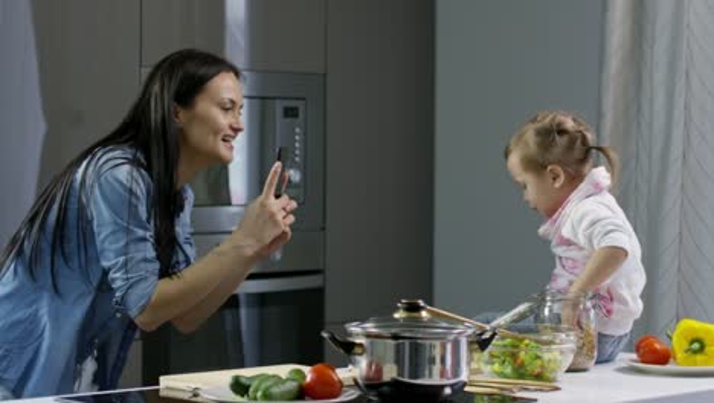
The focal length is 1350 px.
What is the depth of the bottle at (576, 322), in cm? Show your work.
Edges: (569, 297), (569, 371)
True size ~ 13.0 cm
Apparent size = 371 - 297 = 74 px
Depth = focal length * true size / apparent size = 1350 * 13.0 / 74 = 237.2 cm
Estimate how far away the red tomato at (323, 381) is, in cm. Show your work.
Edges: (303, 386), (343, 386)
True size ~ 5.6 cm
Apparent size = 343 - 303 = 40 px
Depth = focal length * true size / apparent size = 1350 * 5.6 / 40 = 189.0 cm
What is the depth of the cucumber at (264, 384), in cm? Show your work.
Edges: (249, 399), (277, 374)
True size ~ 5.2 cm
Apparent size = sqrt((277 - 249)**2 + (399 - 374)**2) = 38 px
Depth = focal length * true size / apparent size = 1350 * 5.2 / 38 = 184.7 cm
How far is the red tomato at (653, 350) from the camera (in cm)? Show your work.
Edges: (636, 350), (671, 350)
True size ~ 6.4 cm
Apparent size = 671 - 636 = 35 px
Depth = focal length * true size / apparent size = 1350 * 6.4 / 35 = 246.9 cm
